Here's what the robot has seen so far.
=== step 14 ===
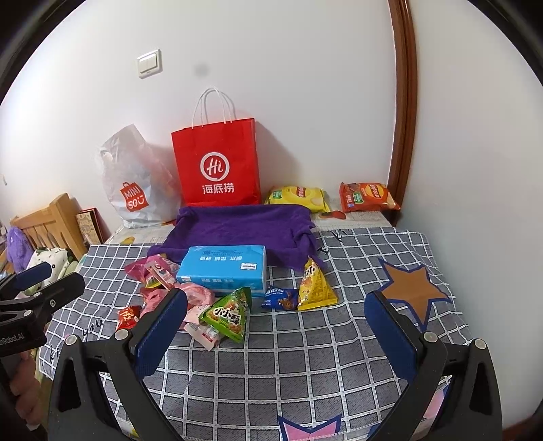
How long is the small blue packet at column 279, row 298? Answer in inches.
2.2

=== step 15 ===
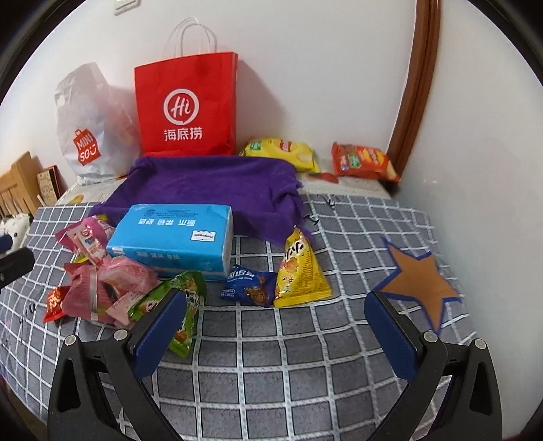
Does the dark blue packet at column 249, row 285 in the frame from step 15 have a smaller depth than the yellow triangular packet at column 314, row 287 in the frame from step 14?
yes

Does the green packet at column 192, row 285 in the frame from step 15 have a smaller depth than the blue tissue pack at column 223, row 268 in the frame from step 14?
yes

